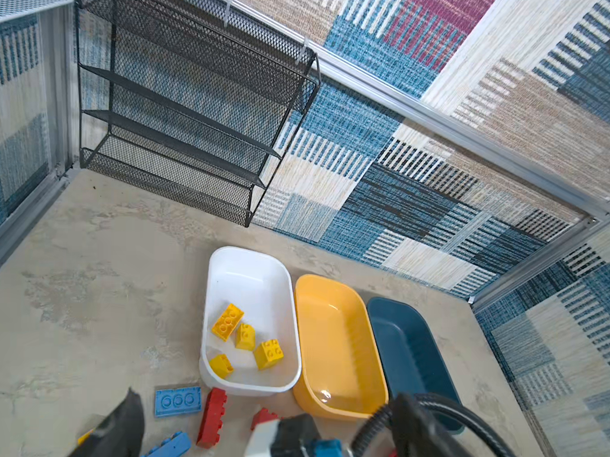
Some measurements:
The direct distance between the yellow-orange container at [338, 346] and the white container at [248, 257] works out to 9.6 inches.
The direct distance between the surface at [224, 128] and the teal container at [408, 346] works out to 23.8 inches.
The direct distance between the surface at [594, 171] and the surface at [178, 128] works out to 35.0 inches.
